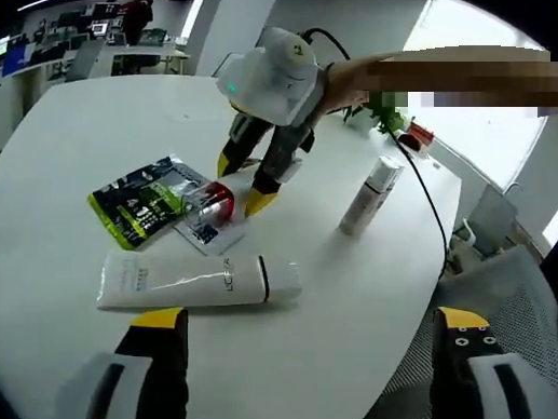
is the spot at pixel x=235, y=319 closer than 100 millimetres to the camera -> no
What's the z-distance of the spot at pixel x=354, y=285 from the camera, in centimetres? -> 25.7 centimetres.
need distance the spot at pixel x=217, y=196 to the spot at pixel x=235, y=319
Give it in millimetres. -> I get 133 millimetres.
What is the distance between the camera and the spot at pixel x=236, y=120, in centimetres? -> I'd estimate 25.9 centimetres.
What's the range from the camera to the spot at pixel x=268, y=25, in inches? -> I'd say 116.9 inches.
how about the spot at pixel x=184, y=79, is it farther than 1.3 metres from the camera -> no
